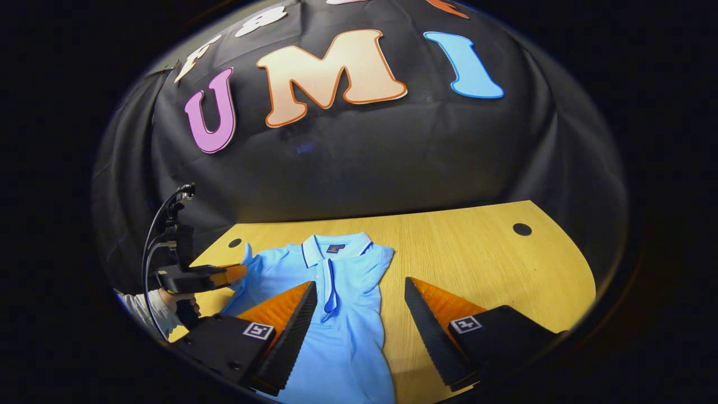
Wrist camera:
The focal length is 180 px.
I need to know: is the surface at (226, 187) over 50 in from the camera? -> no
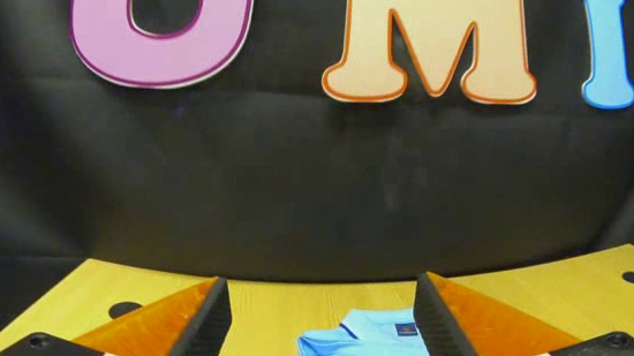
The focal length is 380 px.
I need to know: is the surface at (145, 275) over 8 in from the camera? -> yes
